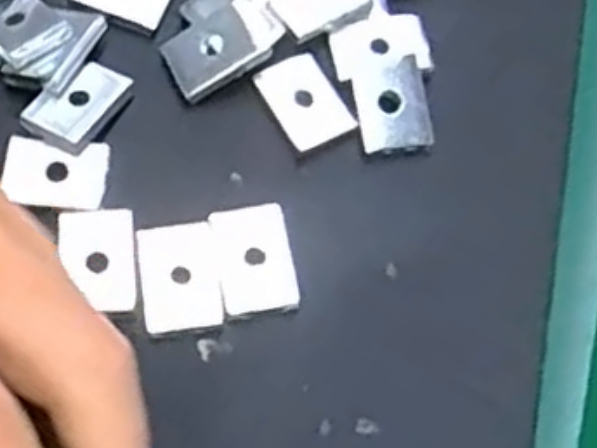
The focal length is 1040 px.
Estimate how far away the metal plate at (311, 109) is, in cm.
29.9
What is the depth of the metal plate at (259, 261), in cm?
27.4
